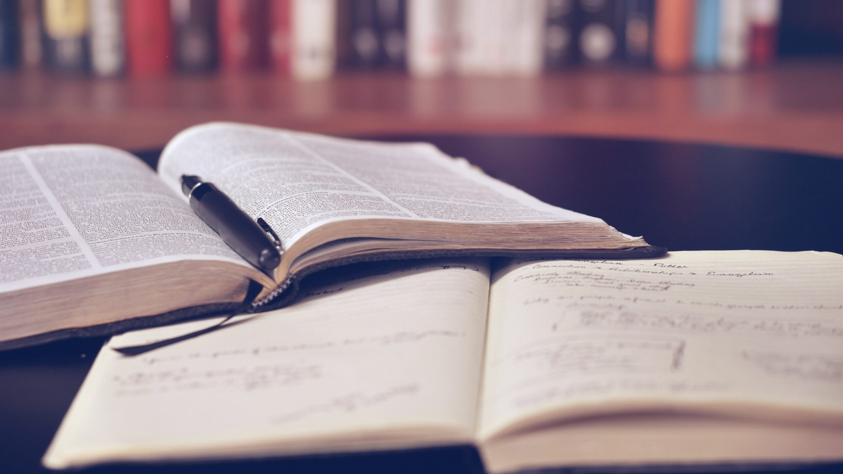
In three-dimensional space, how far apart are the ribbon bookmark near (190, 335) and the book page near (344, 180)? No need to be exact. about 108 millimeters
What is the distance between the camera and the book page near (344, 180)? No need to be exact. about 466 millimeters
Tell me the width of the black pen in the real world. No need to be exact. about 12 millimeters
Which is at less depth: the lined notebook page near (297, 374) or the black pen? the lined notebook page
